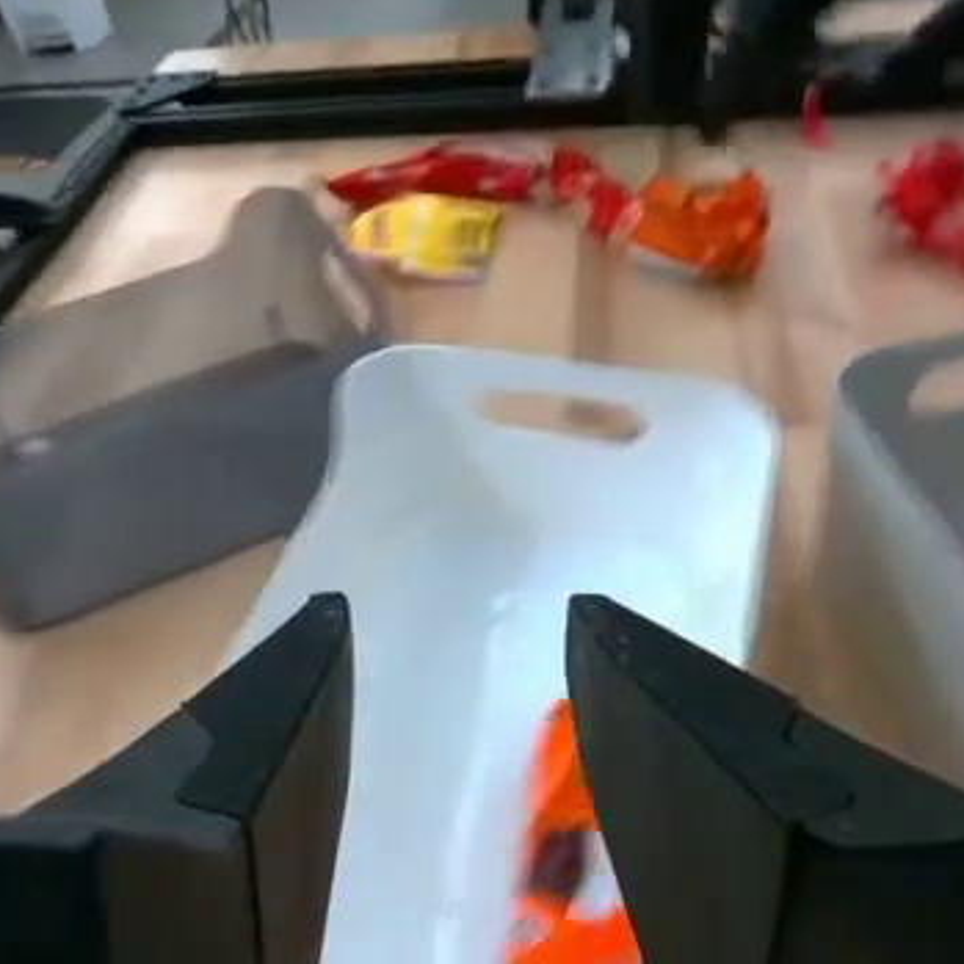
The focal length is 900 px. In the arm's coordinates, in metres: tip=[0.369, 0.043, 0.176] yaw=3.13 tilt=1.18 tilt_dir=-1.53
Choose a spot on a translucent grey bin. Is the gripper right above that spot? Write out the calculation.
Translucent grey bin: pixel (92, 448)
Where the gripper would land: below the picture
Gap right in the picture ≈ -0.119 m
Gap up in the picture ≈ 0.157 m
Picture right, in the arm's axes = (cos(yaw), sin(yaw)) = (cos(3.13), sin(3.13)) = (-1.000, 0.012)
Picture up, in the arm's axes = (-sin(yaw), cos(yaw)) = (-0.012, -1.000)
Move = gap right · picture right + gap up · picture up = -0.119 · (-1.000, 0.012) + 0.157 · (-0.012, -1.000) = (0.117, -0.158) m
Goal = tip + move = (0.369, 0.043) + (0.117, -0.158) = (0.486, -0.115) m
Distance to move = √(0.117² + (-0.158)²) = 0.197 m
Lined up (within 0.02 m)? 0.197 ≥ 0.02, so no
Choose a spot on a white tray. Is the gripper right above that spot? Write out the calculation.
White tray: pixel (479, 517)
Where the gripper would land: below the picture
Gap right in the picture ≈ 0.006 m
Gap up in the picture ≈ 0.177 m
Picture right, in the arm's axes = (cos(yaw), sin(yaw)) = (cos(3.13), sin(3.13)) = (-1.000, 0.012)
Picture up, in the arm's axes = (-sin(yaw), cos(yaw)) = (-0.012, -1.000)
Move = gap right · picture right + gap up · picture up = 0.006 · (-1.000, 0.012) + 0.177 · (-0.012, -1.000) = (-0.008, -0.177) m
Goal = tip + move = (0.369, 0.043) + (-0.008, -0.177) = (0.361, -0.134) m
Distance to move = √((-0.008)² + (-0.177)²) = 0.177 m
Lined up (within 0.02 m)? 0.177 ≥ 0.02, so no
